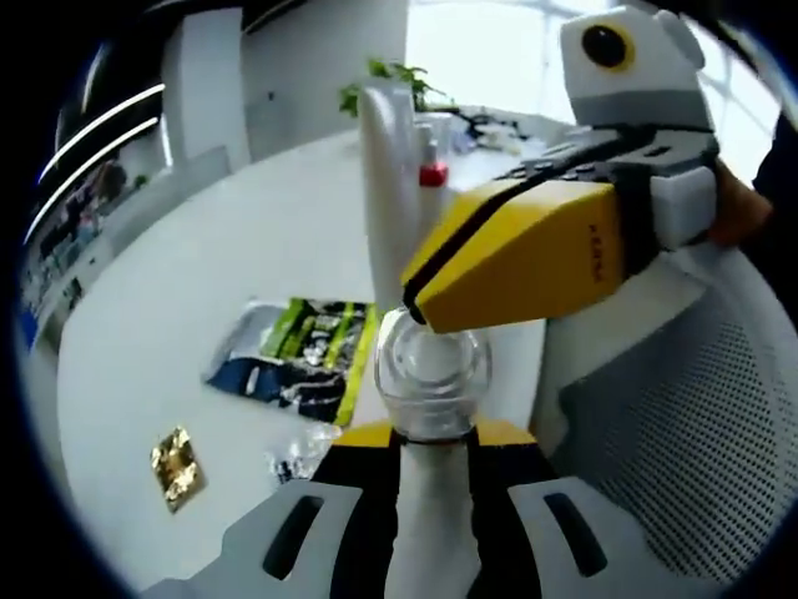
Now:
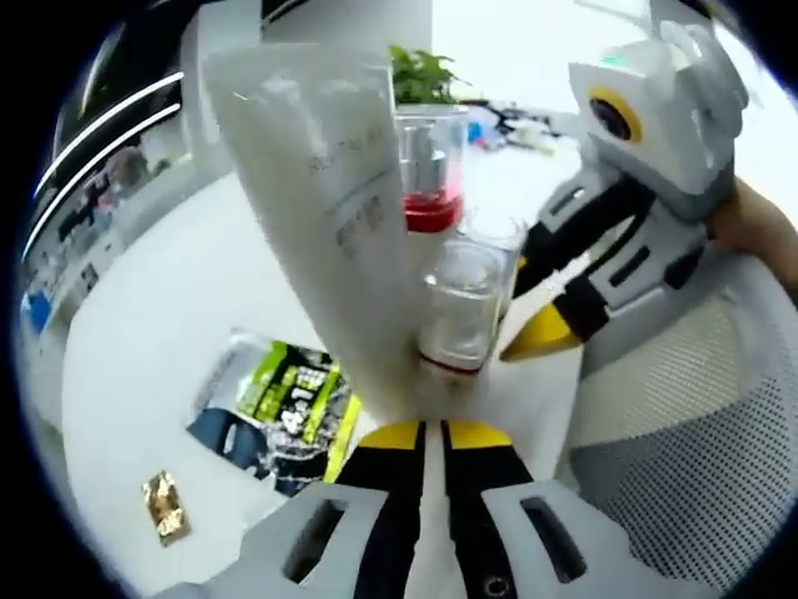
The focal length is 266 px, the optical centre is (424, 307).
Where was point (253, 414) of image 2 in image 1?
[276, 355]
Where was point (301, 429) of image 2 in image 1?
[321, 360]
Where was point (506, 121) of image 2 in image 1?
[477, 126]
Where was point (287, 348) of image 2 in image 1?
[303, 303]
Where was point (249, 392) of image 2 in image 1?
[271, 339]
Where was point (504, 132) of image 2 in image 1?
[474, 137]
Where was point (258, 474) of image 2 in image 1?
[282, 404]
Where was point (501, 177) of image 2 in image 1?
[472, 175]
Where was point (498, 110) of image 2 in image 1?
[468, 116]
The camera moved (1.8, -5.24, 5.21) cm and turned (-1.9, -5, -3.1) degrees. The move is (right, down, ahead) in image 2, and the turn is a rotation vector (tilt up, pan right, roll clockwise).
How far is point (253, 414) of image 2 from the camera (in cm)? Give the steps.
Same point in image 1: (276, 355)
Lens distortion: too large to triangulate
Depth by eye ≈ 15.8 cm
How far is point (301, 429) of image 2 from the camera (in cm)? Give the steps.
Same point in image 1: (321, 360)
Lens distortion: too large to triangulate
Depth by eye ≈ 15.5 cm
